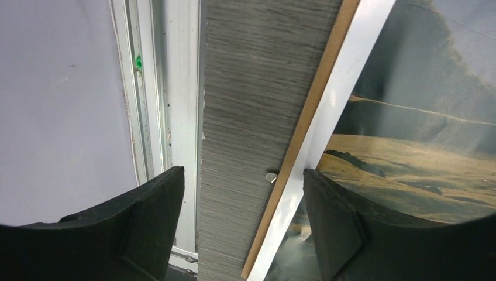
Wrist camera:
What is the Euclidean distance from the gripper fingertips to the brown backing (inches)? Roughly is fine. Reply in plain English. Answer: Estimated at 2 inches.
